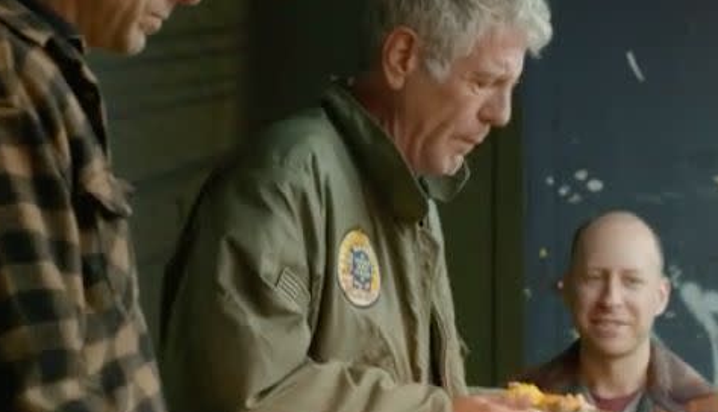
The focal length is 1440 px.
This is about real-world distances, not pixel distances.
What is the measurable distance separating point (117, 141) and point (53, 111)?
5.66 ft

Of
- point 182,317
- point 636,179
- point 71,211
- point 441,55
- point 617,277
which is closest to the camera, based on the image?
point 71,211

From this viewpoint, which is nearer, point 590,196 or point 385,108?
point 385,108

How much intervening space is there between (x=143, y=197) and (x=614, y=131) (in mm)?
1370

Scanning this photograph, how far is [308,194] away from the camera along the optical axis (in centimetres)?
178

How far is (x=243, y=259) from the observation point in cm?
169

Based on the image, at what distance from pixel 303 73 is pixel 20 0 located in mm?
2673

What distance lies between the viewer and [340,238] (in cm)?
180

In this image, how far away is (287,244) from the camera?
1.72 metres

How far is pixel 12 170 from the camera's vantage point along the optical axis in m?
0.98

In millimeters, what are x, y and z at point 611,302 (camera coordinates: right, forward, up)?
(507, 2884, -193)

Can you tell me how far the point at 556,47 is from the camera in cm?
378

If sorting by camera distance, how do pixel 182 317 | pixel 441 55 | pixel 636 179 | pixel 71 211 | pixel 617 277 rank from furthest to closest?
pixel 636 179, pixel 617 277, pixel 441 55, pixel 182 317, pixel 71 211

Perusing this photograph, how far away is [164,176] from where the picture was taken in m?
2.97

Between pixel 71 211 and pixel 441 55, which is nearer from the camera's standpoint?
pixel 71 211

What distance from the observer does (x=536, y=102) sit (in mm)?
3768

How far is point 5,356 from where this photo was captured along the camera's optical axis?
37.5 inches

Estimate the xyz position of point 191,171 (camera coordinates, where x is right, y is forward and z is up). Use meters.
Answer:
(-0.36, 3.12, 0.07)

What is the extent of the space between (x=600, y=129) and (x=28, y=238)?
9.40ft

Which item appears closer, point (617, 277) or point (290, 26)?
point (617, 277)

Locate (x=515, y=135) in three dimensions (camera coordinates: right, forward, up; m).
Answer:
(0.49, 4.52, 0.22)

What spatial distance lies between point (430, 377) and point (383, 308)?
0.14m

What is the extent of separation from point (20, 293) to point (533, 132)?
288 cm
